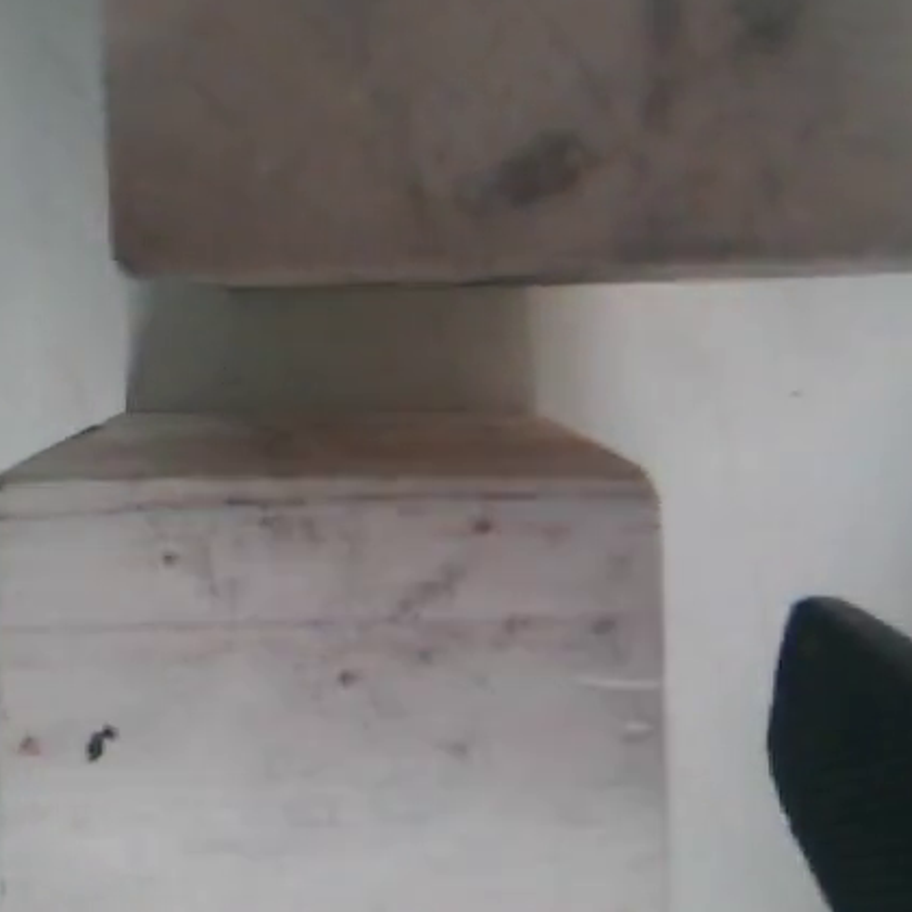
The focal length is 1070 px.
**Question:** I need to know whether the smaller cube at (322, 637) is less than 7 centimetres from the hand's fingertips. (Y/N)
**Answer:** Y.

